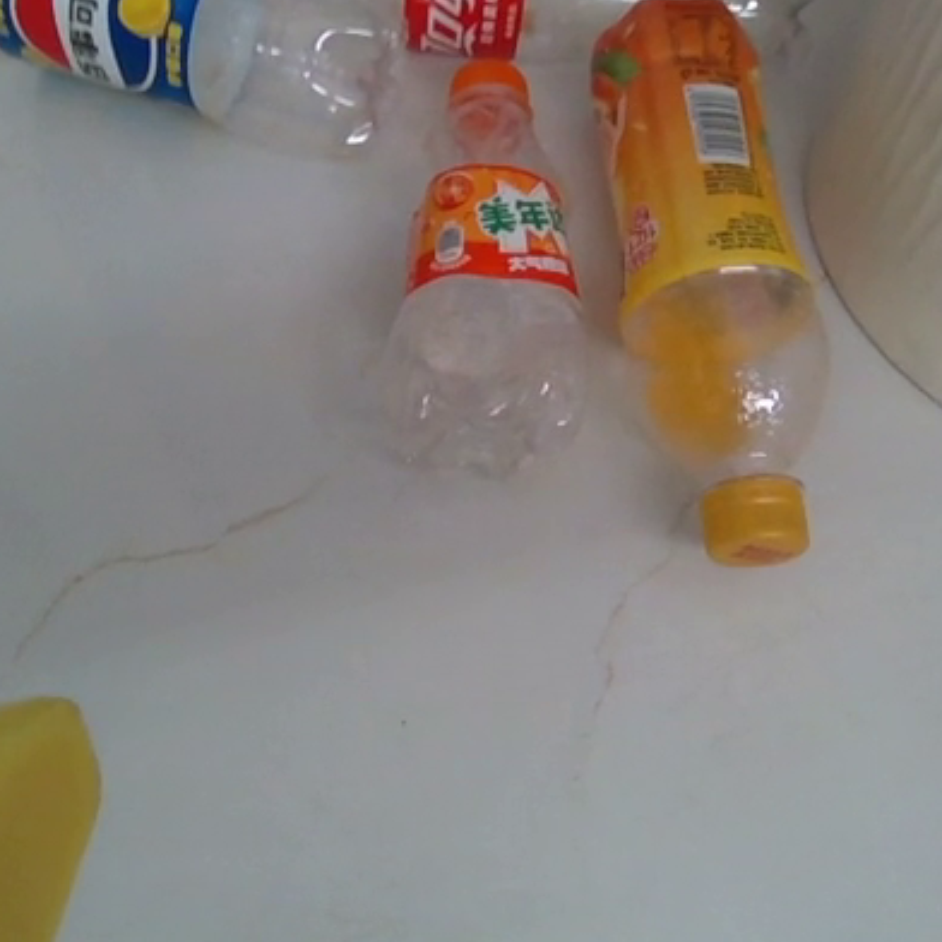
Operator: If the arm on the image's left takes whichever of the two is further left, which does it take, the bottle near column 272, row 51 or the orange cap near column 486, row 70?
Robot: the bottle
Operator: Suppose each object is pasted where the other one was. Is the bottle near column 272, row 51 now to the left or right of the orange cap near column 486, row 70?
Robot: right
